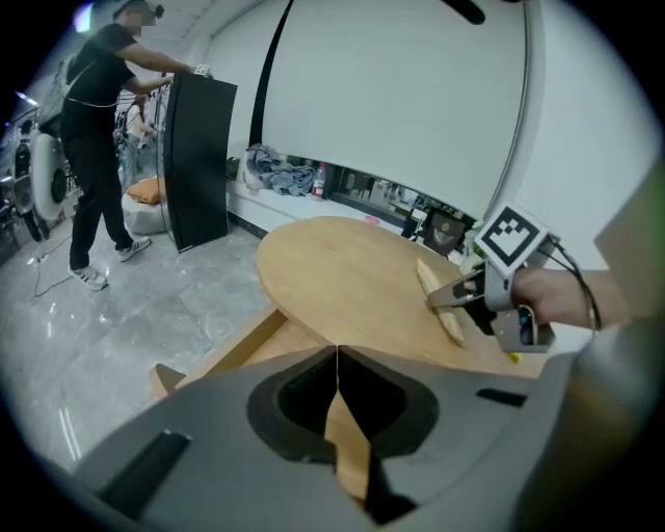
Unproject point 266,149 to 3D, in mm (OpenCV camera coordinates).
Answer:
(-418, -742, 807)

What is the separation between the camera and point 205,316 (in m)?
0.55

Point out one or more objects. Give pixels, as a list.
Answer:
- person [99, 157]

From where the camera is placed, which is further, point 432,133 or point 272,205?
point 272,205

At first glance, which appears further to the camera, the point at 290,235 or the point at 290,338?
the point at 290,235

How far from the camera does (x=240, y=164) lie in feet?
3.03

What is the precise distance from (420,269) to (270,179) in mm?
991

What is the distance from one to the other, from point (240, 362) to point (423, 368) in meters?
0.25

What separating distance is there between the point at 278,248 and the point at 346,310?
0.561 feet

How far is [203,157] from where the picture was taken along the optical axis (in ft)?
2.13

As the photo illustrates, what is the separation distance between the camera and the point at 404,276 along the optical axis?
31.0cm

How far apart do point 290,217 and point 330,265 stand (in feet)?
2.48

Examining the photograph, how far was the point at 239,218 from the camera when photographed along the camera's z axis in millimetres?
1181

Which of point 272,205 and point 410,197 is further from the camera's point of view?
point 272,205

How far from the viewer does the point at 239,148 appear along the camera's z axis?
109.2 cm

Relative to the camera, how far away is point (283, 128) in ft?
3.07

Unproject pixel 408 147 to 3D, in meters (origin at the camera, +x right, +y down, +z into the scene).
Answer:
(0.365, -0.579, 0.605)

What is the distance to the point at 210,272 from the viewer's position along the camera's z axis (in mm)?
746
